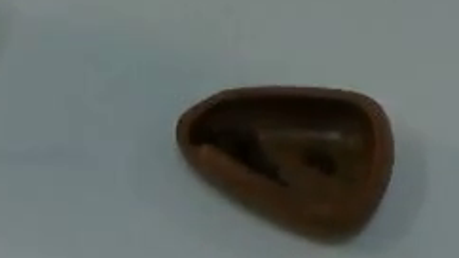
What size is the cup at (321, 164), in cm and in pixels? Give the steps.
Actual span: about 8.8 cm
Endpoints: (188, 164), (393, 164)
Apparent span = 393 - 188 = 205 px
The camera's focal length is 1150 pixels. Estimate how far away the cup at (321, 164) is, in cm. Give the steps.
Depth = focal length * actual span / apparent span = 1150 * 8.8 / 205 = 49.4 cm
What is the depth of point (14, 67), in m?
0.569
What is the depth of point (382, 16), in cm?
59.5
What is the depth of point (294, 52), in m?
0.576
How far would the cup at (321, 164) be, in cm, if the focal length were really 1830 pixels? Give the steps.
Depth = focal length * actual span / apparent span = 1830 * 8.8 / 205 = 78.6 cm
